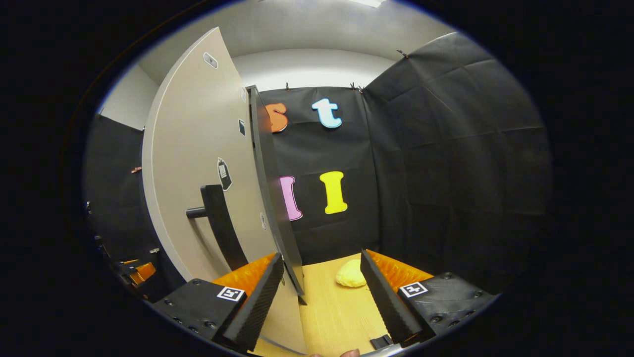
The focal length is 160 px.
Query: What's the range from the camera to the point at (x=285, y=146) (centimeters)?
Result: 86.7 centimeters
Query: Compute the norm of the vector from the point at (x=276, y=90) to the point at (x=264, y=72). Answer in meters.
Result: 0.286 meters
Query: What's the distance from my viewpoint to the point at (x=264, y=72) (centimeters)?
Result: 86.8 centimeters
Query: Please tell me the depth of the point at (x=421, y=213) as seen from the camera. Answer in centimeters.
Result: 63.0 centimeters
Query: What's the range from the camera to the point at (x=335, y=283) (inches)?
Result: 22.2 inches
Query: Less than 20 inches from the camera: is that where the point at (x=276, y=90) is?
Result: No
